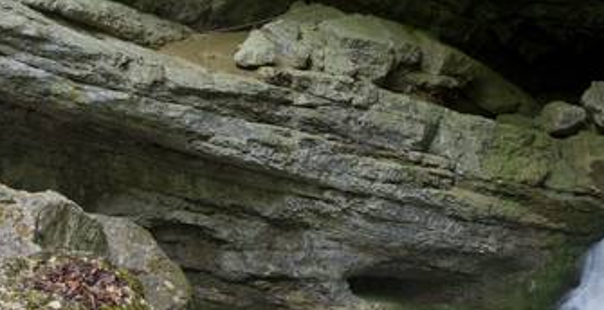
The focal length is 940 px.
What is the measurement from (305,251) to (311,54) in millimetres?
2831

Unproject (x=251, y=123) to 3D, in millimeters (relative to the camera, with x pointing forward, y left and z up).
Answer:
(12549, 673, 420)

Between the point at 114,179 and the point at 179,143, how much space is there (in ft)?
4.46

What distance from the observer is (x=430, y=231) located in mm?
13510

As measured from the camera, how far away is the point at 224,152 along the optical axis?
1241cm

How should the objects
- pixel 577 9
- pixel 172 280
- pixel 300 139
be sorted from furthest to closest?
1. pixel 577 9
2. pixel 300 139
3. pixel 172 280

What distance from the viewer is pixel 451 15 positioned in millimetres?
17073

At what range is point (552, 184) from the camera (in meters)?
14.2

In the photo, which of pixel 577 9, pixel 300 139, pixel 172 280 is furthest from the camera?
pixel 577 9

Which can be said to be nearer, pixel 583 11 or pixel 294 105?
pixel 294 105

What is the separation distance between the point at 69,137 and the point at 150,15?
2.19m

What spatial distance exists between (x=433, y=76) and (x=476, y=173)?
1.89 m

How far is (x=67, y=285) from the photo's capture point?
3566mm

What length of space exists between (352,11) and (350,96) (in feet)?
9.48

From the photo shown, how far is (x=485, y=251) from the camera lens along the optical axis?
45.6ft

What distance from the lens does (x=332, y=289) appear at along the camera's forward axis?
45.0 ft

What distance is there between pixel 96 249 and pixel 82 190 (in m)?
3.79

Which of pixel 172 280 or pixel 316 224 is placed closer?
pixel 172 280

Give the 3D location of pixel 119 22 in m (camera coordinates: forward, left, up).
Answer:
(12.77, 2.47, 1.80)

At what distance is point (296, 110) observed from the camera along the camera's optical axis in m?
12.8

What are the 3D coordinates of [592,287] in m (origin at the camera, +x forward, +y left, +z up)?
(14.26, -4.37, -2.00)

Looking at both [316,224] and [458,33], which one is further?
[458,33]

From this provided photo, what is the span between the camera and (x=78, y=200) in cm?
1323
